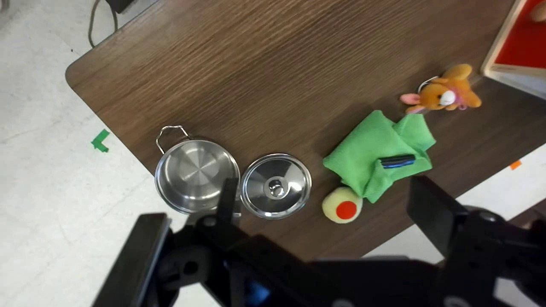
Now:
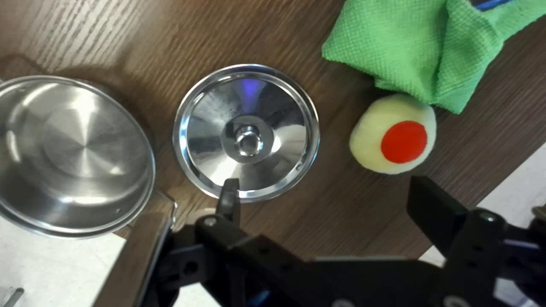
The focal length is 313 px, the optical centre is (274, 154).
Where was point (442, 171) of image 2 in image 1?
[361, 227]
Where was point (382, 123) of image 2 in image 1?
[339, 198]
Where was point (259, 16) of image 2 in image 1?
[301, 137]
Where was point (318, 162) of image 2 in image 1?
[303, 208]
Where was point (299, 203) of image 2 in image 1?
[287, 225]
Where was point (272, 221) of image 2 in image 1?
[271, 231]
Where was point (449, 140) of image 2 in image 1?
[367, 214]
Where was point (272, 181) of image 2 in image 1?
[279, 210]
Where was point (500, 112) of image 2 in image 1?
[392, 207]
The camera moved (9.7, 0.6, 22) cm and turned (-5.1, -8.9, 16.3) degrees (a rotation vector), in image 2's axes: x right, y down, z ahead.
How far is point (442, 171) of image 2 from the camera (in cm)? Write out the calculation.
In image 1: (361, 227)
Lens distortion: small
Corrected for the turn = (361, 227) rotated by (5.1, 8.9, -16.3) degrees = (428, 166)
Shift in x = 428 - 442 = -14 px
Pixels from centre = 428 - 274 = 154 px
Depth = (focal length × move right - pixels from centre × move ahead) / shift = (313 × 9.7 - 154 × 22) / (-14) = (3036.1 - 3388) / (-14) = -351.9 / (-14) = 25.1 cm
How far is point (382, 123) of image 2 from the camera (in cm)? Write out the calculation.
In image 1: (339, 198)
Lens distortion: small
Corrected for the turn = (339, 198) rotated by (5.1, 8.9, -16.3) degrees = (397, 144)
Shift in y = 144 - 123 = 21 px
Pixels from centre = 144 - 154 = -10 px
Depth = (focal length × move down - pixels from centre × move ahead) / shift = (313 × 0.6 - (-10) × 22) / 21 = (187.8 - (-220)) / 21 = 407.8 / 21 = 19.4 cm
